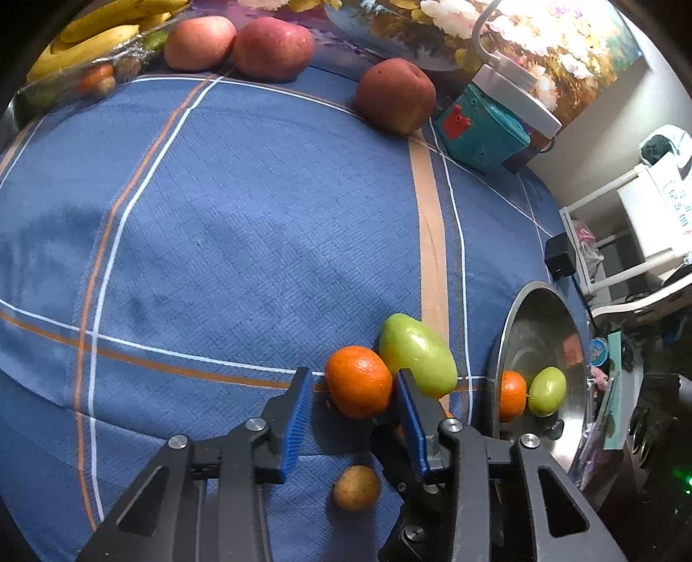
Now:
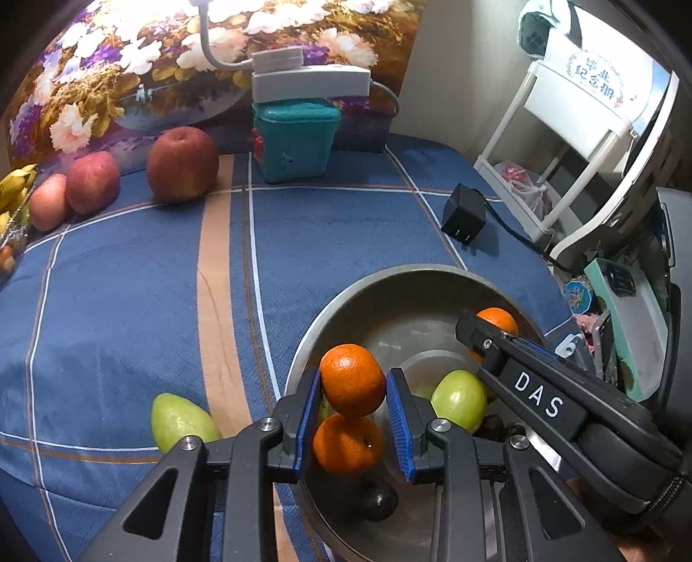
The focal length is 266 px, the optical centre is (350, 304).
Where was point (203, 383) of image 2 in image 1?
[420, 317]
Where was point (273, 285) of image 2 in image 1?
[470, 253]
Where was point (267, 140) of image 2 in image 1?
[476, 126]
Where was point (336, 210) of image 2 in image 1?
[498, 211]
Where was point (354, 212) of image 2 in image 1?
[506, 218]
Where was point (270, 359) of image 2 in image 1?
[466, 315]
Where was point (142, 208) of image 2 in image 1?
[339, 109]
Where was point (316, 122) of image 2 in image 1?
[518, 140]
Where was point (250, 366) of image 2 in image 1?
[455, 314]
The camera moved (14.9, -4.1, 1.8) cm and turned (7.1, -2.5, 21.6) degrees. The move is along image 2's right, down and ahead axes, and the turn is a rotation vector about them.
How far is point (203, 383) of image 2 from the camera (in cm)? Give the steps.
Match in image 1: (420, 317)
Lens distortion: too large to triangulate
Depth by eye: about 14.5 cm
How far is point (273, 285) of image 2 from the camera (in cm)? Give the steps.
Match in image 1: (470, 253)
Lens distortion: too large to triangulate
Depth by eye: about 19.0 cm
